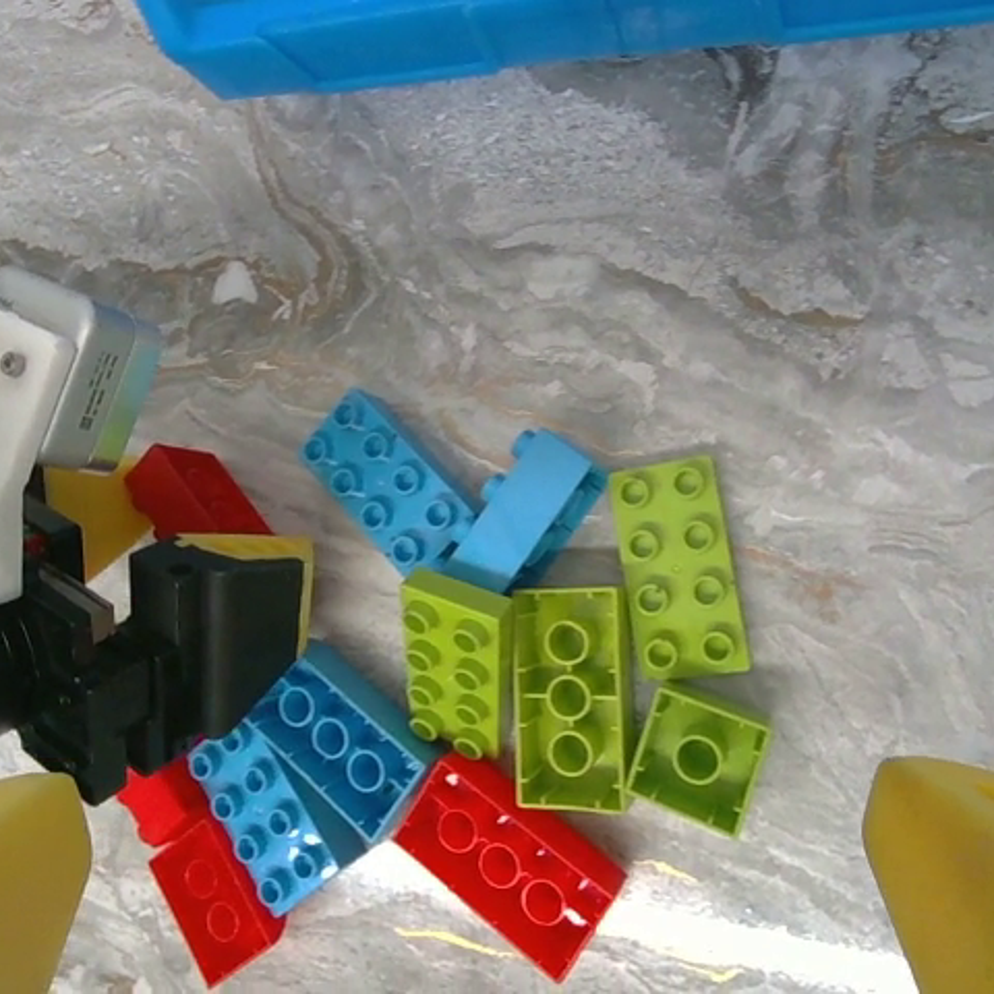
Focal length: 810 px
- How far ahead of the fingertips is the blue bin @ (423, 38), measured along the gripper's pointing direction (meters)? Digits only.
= 0.214
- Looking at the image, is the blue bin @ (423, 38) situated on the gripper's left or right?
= left
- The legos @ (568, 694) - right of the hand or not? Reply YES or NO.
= YES.
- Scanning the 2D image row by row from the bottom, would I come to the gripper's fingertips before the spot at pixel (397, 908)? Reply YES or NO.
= NO.
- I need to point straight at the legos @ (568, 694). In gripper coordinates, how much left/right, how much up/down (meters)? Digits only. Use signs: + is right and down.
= (0.030, 0.084)
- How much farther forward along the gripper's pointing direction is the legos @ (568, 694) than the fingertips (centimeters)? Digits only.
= 12.3
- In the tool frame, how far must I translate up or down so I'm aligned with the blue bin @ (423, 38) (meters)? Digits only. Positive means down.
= -0.094
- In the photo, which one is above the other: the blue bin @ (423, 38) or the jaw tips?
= The blue bin @ (423, 38).
